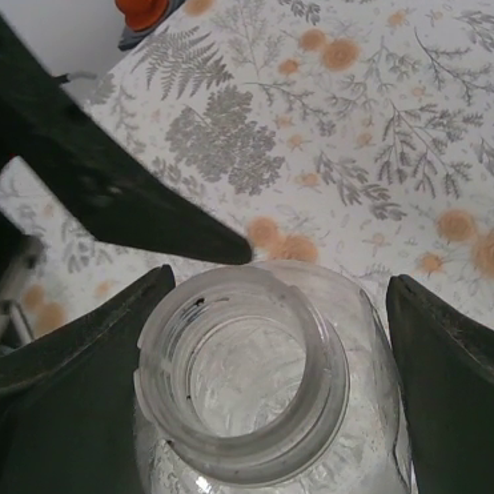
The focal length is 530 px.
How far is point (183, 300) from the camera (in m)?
0.113
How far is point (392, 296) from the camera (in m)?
0.145
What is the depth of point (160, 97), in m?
0.606
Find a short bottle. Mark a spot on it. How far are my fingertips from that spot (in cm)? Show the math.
Where the fingertips would meet: at (282, 282), depth ≈ 14.9 cm
Short bottle: at (269, 420), depth ≈ 10.3 cm
Forward = object depth - fingertip depth = 10.3 - 14.9 = -4.6 cm
Right of the fingertips ≈ -0.2 cm
Down from the fingertips ≈ 2.1 cm
Straight-line distance = √(forward² + right² + down²) = √((-4.6)² + (-0.2)² + 2.1²) = 5.1 cm
